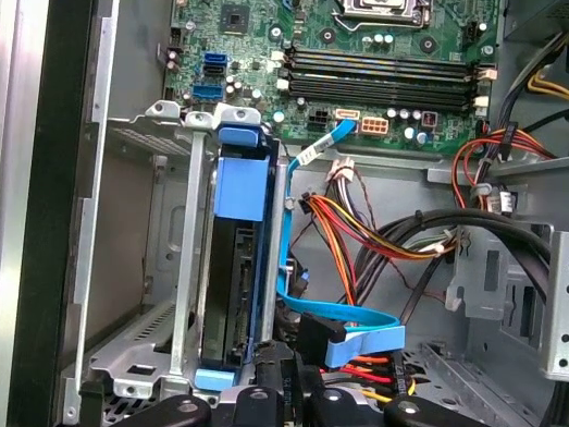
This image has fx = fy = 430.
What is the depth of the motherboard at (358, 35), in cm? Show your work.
Physical span ≈ 25.0 cm
Edges: (172, 22), (495, 45)
Span in the image = √((495 - 172)² + (45 - 22)²) = 324 px
Distance = focal length · physical span / span in the image = 430 · 25.0 / 324 = 33.2 cm
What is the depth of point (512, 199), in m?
0.280
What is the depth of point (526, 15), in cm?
30.5
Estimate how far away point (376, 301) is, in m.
0.340
